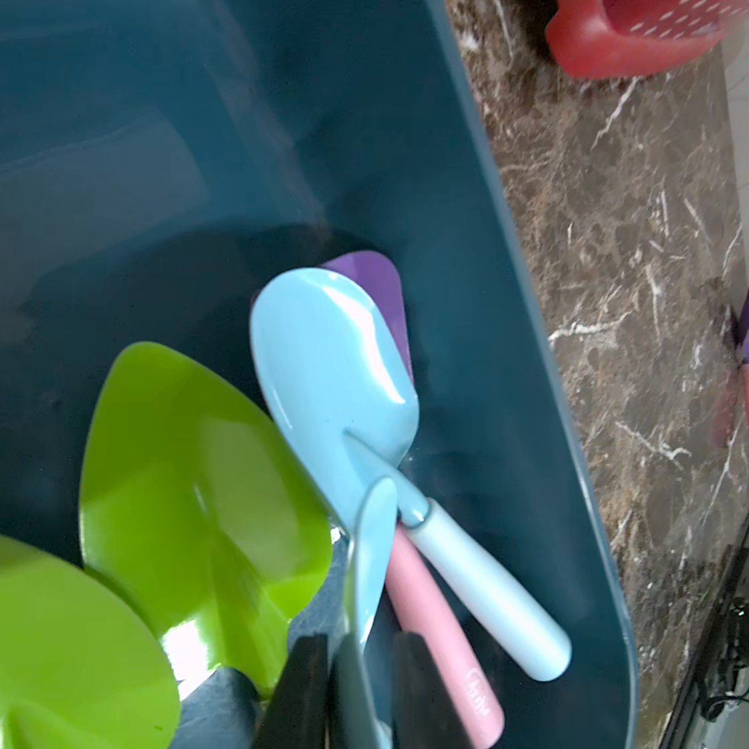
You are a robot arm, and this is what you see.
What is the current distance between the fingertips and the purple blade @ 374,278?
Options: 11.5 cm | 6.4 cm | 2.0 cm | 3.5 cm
11.5 cm
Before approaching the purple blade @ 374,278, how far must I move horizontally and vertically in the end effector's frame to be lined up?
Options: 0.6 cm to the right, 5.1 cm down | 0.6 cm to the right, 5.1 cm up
0.6 cm to the right, 5.1 cm up
